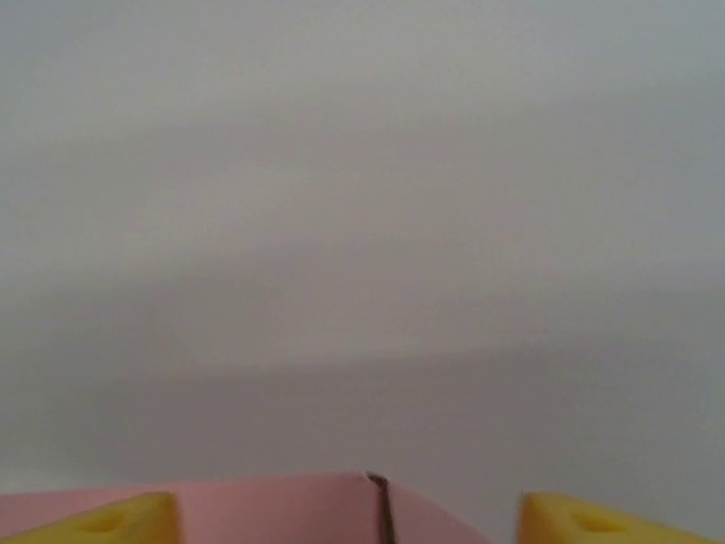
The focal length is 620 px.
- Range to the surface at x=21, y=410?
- 292 mm.
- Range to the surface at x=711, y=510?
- 174 mm.
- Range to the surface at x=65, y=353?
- 298 mm.
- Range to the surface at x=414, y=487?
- 207 mm.
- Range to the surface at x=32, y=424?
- 284 mm.
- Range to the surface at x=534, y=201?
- 243 mm.
